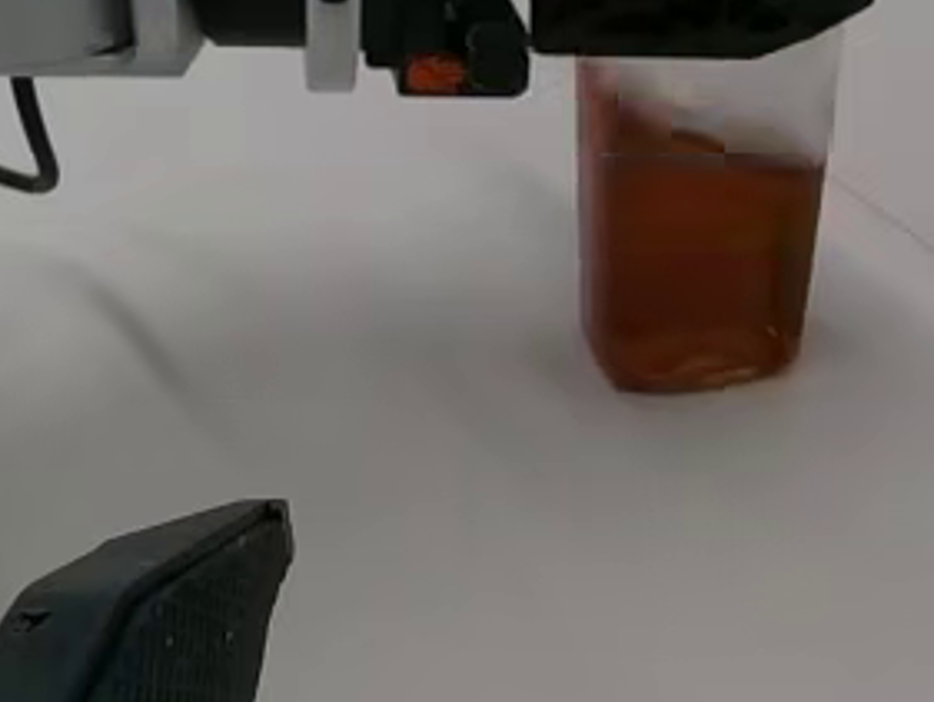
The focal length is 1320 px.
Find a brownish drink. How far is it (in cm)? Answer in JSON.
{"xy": [696, 227], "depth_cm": 31.6}
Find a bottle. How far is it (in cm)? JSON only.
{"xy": [702, 151], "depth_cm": 30.1}
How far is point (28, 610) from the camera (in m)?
0.075
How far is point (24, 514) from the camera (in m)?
0.315
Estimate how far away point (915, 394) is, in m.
0.355
